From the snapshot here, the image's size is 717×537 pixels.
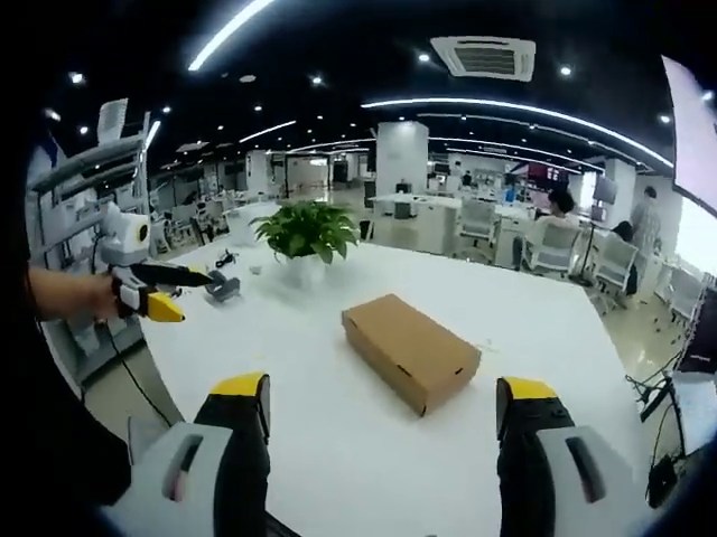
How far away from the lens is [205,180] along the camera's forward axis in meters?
5.112

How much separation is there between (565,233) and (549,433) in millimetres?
2324

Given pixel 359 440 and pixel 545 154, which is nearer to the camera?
pixel 359 440

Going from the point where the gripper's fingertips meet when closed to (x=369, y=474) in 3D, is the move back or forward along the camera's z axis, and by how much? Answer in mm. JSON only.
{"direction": "forward", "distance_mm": 145}

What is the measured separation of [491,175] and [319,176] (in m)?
4.621

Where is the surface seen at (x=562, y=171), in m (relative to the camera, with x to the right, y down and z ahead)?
(2.540, -1.383, 2.246)

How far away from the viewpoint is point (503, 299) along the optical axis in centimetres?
77.2

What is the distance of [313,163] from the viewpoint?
19.227 feet

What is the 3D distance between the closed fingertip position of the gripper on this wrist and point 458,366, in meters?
0.311

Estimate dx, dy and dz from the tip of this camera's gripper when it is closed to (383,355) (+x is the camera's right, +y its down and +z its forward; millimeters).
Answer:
(2, 100, 299)

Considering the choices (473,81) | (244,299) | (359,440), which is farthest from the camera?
(473,81)

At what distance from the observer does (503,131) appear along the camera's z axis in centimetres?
470.0

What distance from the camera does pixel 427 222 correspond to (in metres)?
3.198

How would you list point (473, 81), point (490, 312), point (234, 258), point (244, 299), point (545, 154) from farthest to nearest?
point (545, 154) → point (473, 81) → point (234, 258) → point (244, 299) → point (490, 312)

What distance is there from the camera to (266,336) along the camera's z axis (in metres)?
0.589

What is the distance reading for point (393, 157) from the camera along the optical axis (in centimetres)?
523.2

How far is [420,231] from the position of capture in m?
3.313

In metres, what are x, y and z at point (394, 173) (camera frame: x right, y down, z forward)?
(0.442, -2.405, 5.375)

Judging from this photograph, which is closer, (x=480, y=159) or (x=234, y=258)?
(x=234, y=258)

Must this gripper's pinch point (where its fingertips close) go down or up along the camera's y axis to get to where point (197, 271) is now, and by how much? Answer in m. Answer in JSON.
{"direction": "up", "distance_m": 0.058}

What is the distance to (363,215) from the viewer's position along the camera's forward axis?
5.343 metres

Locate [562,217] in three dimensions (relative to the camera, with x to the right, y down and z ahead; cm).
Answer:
(170.7, -50.8, 162.4)

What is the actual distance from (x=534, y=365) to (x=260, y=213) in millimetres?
1561

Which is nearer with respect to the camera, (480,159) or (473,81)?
(473,81)

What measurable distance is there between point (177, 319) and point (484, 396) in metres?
0.534

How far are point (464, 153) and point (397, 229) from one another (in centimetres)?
325.2

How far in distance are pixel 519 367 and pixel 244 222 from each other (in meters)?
1.539
